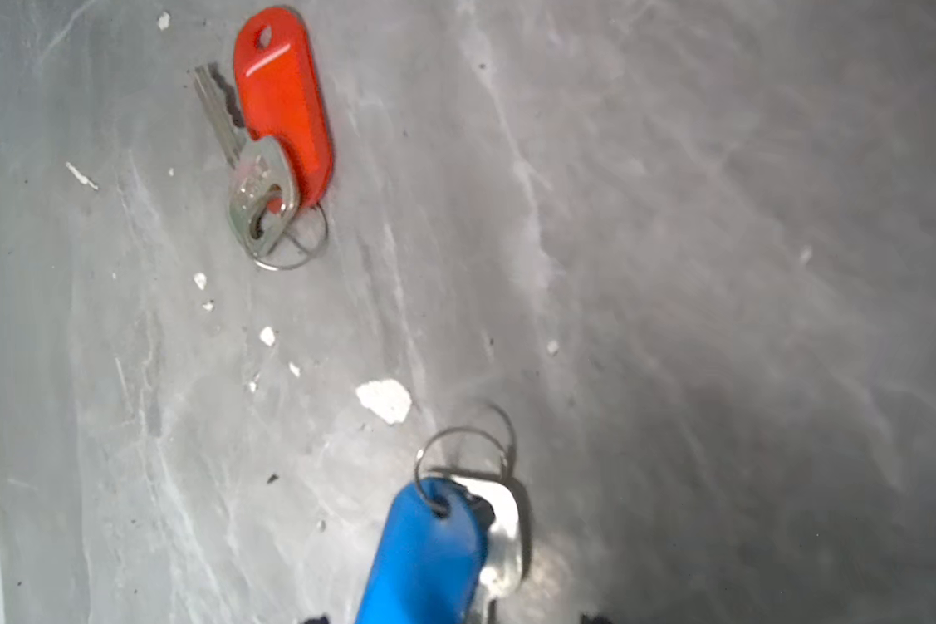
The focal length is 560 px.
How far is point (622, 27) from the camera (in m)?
0.099
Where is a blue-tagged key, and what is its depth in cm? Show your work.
Location: (433, 546)
Edge pixels: (366, 586), (464, 617)
Span in the image = √((464 - 366)² + (617 - 586)²) = 103 px
True span ≈ 2.1 cm
Depth = focal length · true span / span in the image = 560 · 2.1 / 103 = 11.4 cm
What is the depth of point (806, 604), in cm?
8.5
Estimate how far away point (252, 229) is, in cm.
13.4
